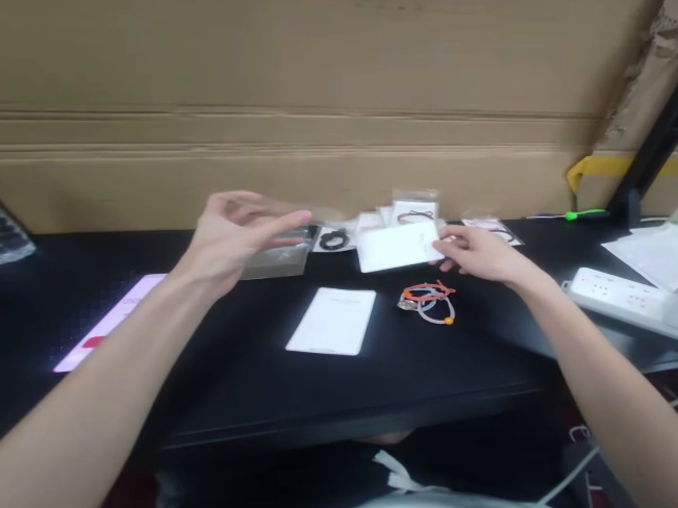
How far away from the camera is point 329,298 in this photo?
0.405m

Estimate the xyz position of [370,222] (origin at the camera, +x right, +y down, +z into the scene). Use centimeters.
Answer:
(5.1, -6.8, 52.2)

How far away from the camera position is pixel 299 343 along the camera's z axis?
1.148 ft

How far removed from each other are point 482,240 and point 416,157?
0.253 metres

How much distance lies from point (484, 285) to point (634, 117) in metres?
0.434

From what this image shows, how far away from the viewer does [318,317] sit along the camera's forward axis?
0.380m

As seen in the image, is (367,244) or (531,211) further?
(531,211)

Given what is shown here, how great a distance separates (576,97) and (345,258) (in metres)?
0.494

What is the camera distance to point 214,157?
1.611ft

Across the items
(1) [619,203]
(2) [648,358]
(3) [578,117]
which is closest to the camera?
(2) [648,358]

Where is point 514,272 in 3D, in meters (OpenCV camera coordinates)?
(0.168, 0.025, 0.283)

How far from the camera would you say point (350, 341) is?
344 mm

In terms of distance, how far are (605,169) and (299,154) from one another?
20.82 inches

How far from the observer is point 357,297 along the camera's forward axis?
1.313 ft

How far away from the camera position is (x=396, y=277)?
1.397 feet

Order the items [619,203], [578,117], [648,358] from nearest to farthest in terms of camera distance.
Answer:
[648,358] → [578,117] → [619,203]

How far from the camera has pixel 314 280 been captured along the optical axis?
43.9 cm

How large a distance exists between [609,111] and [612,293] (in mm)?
406

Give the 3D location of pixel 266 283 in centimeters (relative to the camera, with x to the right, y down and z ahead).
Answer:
(-8.5, 4.8, 44.5)

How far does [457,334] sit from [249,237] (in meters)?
0.246

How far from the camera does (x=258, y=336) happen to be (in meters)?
0.366

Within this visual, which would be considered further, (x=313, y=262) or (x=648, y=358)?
(x=313, y=262)
